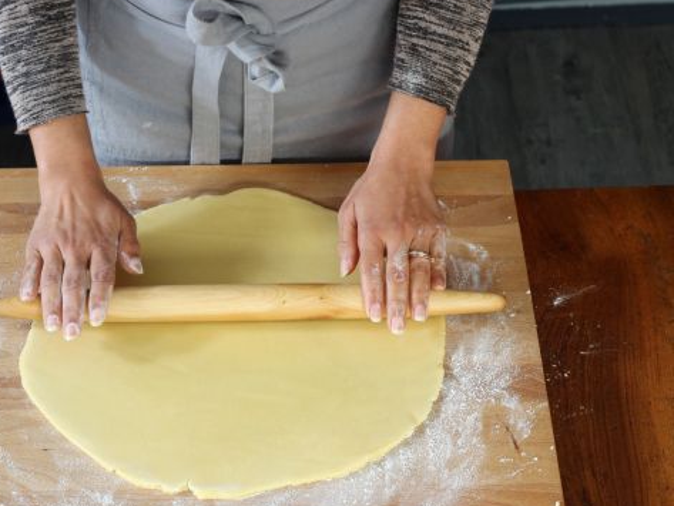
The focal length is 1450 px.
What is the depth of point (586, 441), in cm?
139.2
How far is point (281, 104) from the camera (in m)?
1.535
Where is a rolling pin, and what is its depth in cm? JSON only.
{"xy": [247, 301], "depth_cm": 135.9}
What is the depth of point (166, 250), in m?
1.457
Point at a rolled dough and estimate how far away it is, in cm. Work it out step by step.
Pixel: (237, 368)
Edges: (20, 374), (442, 351)
Span in the image = √((442 - 20)² + (374 - 351)²) = 423 px
Real span ≈ 39.7 cm
Distance from the camera = focal length × real span / span in the image = 1450 × 39.7 / 423 = 136.1 cm
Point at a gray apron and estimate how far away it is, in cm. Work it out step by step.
Pixel: (237, 73)
Edges: (83, 70), (450, 119)
Span in the image = √((450 - 83)² + (119 - 70)²) = 370 px
Real span ≈ 38.7 cm
Distance from the camera = focal length × real span / span in the image = 1450 × 38.7 / 370 = 151.7 cm
